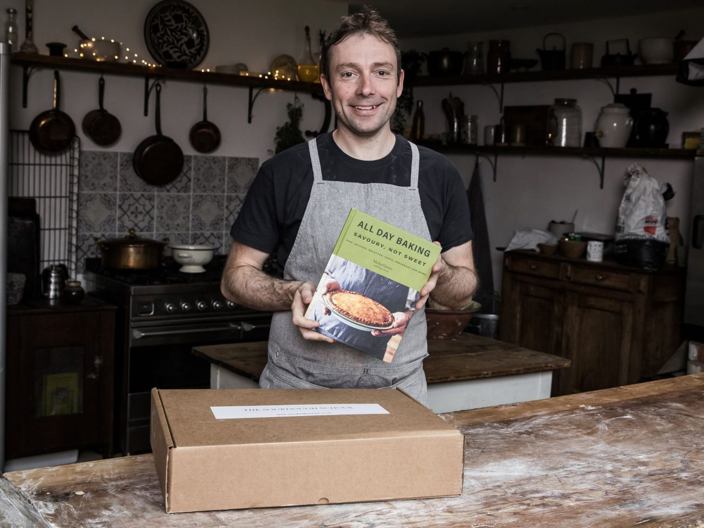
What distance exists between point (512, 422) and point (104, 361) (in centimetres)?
278

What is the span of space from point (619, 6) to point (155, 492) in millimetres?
4660

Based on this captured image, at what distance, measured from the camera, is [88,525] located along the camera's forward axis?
49.9 inches

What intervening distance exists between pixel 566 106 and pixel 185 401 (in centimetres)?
470

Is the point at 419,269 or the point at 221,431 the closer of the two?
the point at 221,431

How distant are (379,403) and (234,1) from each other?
4.10 m

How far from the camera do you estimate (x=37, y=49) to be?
14.2 ft

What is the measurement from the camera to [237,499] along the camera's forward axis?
1.28m

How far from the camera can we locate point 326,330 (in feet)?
5.20

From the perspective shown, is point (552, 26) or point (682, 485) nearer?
point (682, 485)

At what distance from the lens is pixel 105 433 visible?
13.9 ft

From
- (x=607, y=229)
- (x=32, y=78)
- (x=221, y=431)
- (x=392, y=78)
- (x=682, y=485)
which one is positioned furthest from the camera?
(x=607, y=229)

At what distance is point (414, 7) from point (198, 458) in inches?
186

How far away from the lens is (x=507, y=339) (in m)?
5.62

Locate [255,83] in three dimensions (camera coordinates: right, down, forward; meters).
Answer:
(-0.56, -1.05, 5.07)

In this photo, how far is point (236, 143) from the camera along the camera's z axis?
205 inches

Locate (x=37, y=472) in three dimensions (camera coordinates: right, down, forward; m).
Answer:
(-0.53, 0.35, 1.49)

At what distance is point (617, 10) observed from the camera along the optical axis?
5.33 m

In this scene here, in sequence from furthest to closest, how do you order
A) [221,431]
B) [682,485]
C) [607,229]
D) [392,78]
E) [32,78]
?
1. [607,229]
2. [32,78]
3. [392,78]
4. [682,485]
5. [221,431]

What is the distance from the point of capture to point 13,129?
4411 millimetres

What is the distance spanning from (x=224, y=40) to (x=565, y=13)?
2.19 metres

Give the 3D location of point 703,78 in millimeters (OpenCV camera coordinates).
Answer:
(1646, -869, 3997)

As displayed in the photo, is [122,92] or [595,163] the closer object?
[122,92]
